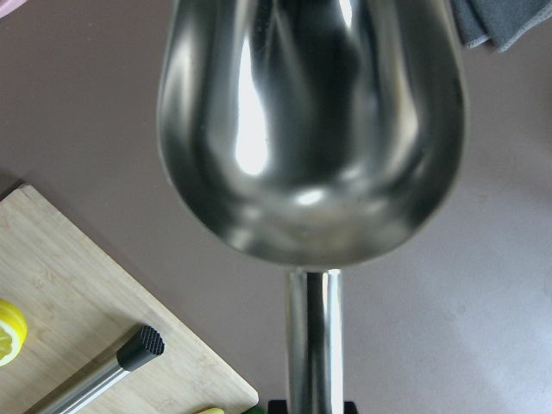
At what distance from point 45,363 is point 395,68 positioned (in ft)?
1.507

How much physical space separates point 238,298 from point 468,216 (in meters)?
0.273

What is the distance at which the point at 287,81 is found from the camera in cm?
11.8

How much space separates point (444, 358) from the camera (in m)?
0.543

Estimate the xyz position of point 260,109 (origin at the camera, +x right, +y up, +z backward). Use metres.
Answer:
(-0.005, 0.028, -0.117)

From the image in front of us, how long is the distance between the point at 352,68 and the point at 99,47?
270 mm

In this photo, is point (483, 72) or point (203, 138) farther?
point (483, 72)

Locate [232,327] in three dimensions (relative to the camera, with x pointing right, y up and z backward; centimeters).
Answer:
(-5.1, -13.9, -45.6)

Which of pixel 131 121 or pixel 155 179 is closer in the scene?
pixel 131 121

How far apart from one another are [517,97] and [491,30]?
0.076 m

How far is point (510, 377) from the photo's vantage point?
0.585 metres

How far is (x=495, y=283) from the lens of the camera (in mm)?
497

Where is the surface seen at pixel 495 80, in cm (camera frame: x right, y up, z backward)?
(20.9, 12.0, -38.1)

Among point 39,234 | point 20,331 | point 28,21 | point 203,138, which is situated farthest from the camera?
point 20,331

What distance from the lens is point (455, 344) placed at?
0.535 m

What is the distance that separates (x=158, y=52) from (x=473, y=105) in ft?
0.975

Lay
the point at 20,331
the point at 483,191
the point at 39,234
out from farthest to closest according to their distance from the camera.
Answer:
the point at 483,191
the point at 20,331
the point at 39,234

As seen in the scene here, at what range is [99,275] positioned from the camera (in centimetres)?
38.5

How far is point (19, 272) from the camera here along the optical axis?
1.215 ft

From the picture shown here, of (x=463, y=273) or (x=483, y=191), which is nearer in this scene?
(x=483, y=191)

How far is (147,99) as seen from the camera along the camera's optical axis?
1.115 ft

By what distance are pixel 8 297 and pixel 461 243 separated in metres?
0.479

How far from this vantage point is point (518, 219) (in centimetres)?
45.9
